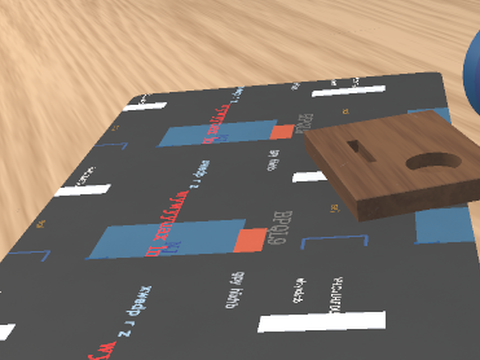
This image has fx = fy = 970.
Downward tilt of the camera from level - 21°
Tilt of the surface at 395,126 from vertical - 90°
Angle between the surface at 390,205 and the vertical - 0°
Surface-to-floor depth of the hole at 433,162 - 0.7 centimeters
